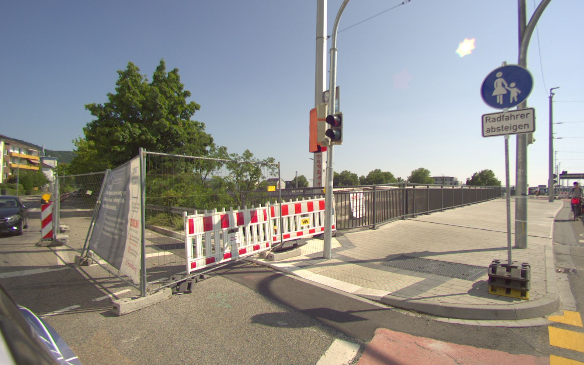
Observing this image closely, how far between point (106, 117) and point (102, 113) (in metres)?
1.00

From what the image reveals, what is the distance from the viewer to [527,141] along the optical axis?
6.69 metres

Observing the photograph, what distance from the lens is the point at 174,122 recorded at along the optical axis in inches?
837

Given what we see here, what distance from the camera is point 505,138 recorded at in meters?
4.45

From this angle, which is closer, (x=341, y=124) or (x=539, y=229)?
(x=341, y=124)

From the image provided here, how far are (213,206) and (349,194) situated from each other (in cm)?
689

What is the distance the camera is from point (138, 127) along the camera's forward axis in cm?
1988

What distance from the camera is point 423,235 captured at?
8209 mm

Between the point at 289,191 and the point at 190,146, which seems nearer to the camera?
the point at 289,191

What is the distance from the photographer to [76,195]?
67052mm

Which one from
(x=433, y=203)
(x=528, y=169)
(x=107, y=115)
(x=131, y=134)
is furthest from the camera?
(x=107, y=115)

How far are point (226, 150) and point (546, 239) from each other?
51.1ft

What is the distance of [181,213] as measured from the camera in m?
4.53

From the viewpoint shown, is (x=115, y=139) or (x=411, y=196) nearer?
(x=411, y=196)

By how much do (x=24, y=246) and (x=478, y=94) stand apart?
12037 mm

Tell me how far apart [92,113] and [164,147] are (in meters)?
5.71

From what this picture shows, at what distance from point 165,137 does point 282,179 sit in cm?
1883

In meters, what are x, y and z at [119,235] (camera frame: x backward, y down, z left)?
(-11.47, 1.99, 6.32)

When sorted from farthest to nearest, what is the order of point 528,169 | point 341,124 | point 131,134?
1. point 131,134
2. point 528,169
3. point 341,124

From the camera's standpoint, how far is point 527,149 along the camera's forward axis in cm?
666

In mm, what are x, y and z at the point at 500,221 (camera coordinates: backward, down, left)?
(-11646, 1488, -8168)

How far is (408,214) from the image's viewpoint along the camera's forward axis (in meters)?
11.2

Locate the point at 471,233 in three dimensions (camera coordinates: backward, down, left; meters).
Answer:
(-8.44, 1.41, -5.12)
